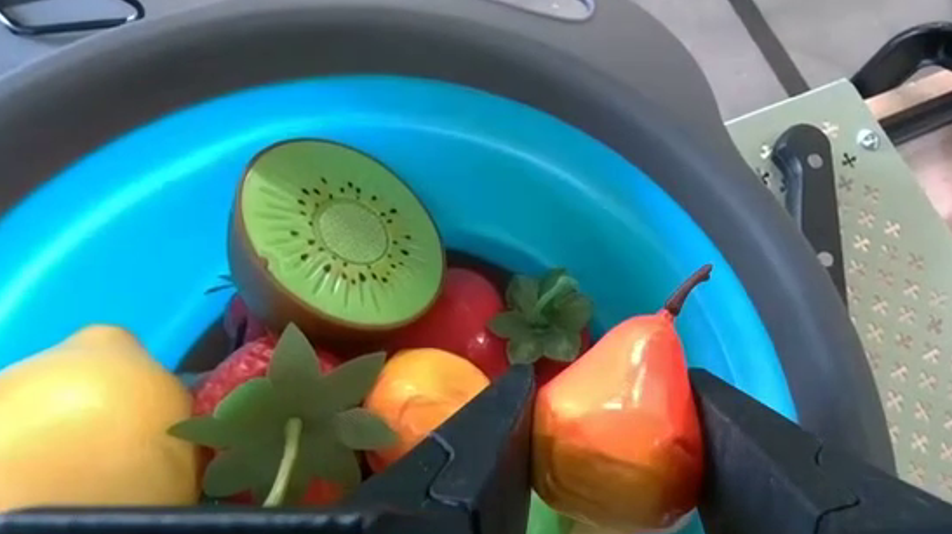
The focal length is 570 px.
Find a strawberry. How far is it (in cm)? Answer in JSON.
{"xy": [282, 421], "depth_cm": 11.2}
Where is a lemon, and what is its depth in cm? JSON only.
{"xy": [82, 421], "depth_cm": 9.7}
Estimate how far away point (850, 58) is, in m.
1.632
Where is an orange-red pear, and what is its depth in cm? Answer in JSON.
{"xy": [618, 421], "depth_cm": 8.3}
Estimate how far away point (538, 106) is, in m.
0.134
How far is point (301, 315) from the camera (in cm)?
11.9
